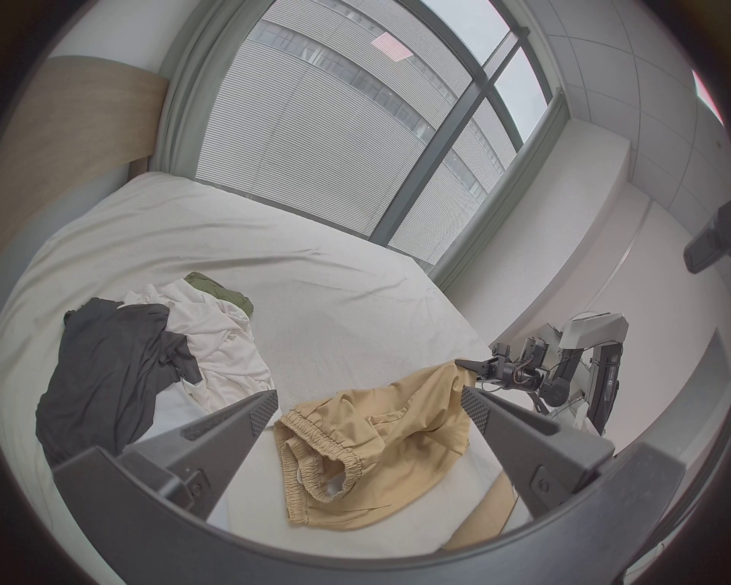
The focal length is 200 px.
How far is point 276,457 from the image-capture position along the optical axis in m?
0.236

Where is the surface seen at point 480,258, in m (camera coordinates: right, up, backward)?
(1.215, 0.369, -1.881)

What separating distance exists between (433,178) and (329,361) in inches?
60.64

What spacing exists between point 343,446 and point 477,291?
2.046 meters

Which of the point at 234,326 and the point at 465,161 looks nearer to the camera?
the point at 234,326

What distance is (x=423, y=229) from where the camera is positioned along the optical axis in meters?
1.683

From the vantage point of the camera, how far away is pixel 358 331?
57.9 cm

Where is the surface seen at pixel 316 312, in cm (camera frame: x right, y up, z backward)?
(-13.3, -5.4, -54.6)

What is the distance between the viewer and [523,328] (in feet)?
5.669

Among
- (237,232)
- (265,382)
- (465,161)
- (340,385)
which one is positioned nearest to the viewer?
(265,382)

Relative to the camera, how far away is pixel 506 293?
167.0 centimetres

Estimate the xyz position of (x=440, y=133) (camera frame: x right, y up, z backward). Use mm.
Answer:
(566, 1192, -1171)

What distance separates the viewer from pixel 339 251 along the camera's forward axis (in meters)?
0.972

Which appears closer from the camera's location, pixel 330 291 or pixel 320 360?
pixel 320 360

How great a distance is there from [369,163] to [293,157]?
20.22 inches

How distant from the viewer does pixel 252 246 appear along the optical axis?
616 millimetres

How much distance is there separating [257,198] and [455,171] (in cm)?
152.1

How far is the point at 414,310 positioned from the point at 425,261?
120.0 cm

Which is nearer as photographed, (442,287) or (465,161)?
(465,161)

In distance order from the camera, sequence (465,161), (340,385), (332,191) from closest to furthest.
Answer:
(340,385) → (332,191) → (465,161)

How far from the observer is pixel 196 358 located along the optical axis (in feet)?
0.803

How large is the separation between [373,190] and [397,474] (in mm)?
1555

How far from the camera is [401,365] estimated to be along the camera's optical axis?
0.561 metres
